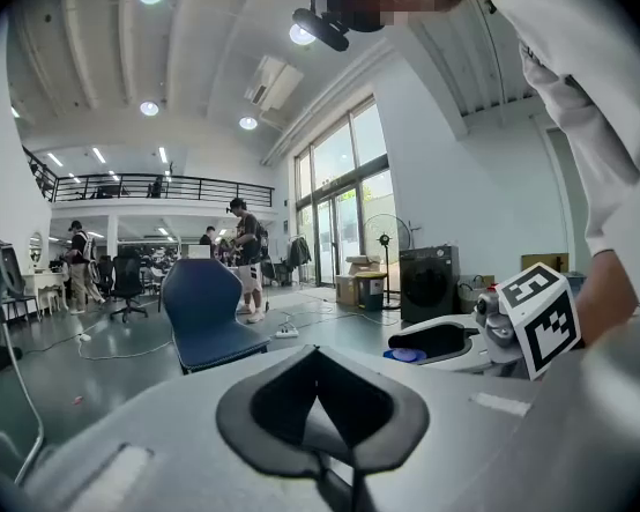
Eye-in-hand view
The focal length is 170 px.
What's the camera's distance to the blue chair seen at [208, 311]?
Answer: 2.7ft
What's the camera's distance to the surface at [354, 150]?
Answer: 11.8ft
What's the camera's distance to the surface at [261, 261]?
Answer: 7.5ft
